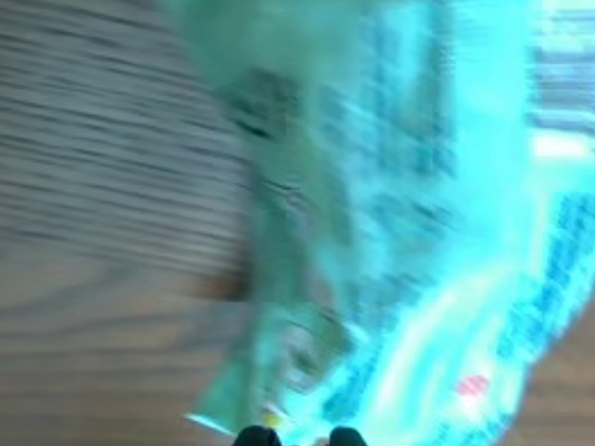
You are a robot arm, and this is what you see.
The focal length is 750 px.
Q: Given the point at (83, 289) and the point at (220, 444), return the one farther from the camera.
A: The point at (220, 444)
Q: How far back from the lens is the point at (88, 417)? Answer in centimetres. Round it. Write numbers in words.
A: Twenty-one centimetres
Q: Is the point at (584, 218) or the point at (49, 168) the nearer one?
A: The point at (584, 218)
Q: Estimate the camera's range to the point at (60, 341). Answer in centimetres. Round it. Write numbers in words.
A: Nineteen centimetres
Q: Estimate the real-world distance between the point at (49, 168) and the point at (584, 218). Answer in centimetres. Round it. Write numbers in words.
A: Ten centimetres
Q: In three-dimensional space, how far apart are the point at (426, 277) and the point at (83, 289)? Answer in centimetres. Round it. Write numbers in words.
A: Ten centimetres
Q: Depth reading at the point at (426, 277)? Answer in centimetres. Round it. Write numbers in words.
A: Eleven centimetres
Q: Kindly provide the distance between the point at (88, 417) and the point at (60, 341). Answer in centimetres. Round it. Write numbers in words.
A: Three centimetres
